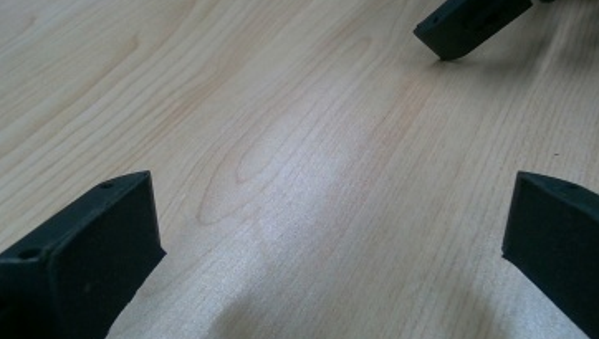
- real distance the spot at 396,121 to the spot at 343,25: 77 millimeters
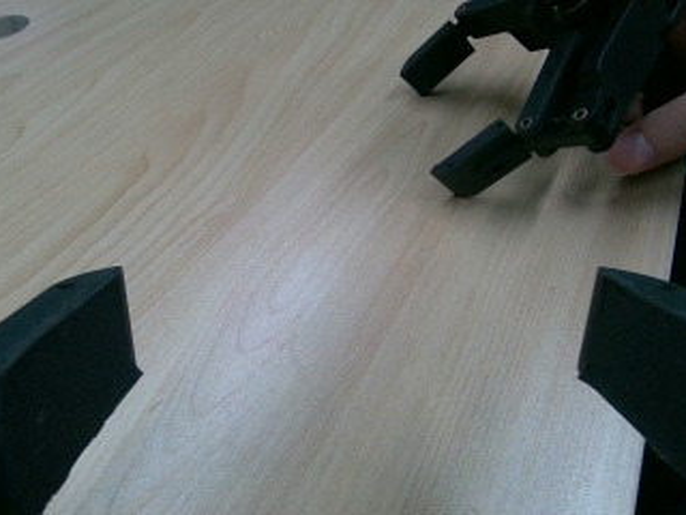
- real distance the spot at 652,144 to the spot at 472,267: 94 millimeters
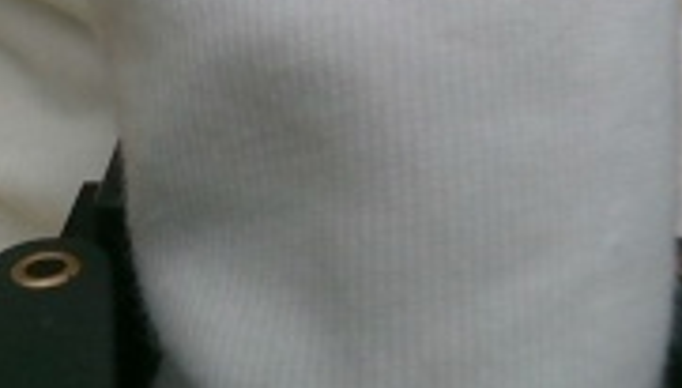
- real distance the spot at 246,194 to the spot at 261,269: 6 millimeters
